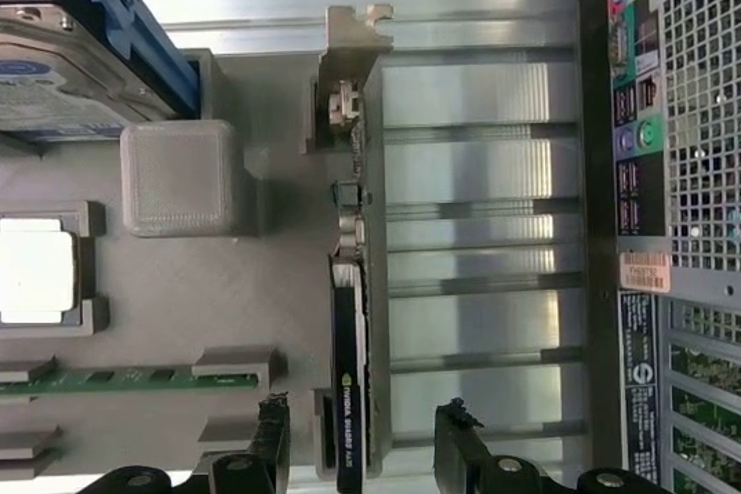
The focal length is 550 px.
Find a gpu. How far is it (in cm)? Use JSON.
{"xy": [351, 330], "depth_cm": 20.0}
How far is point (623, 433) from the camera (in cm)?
27.2
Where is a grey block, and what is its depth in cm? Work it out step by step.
Pixel: (178, 178)
Edges: (187, 120), (191, 236)
Span in the image = sqrt((191 - 187)^2 + (236 - 120)^2) = 116 px
Physical span ≈ 2.8 cm
Distance = focal length * physical span / span in the image = 550 * 2.8 / 116 = 13.3 cm
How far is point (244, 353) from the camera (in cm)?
27.4
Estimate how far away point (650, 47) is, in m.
0.234
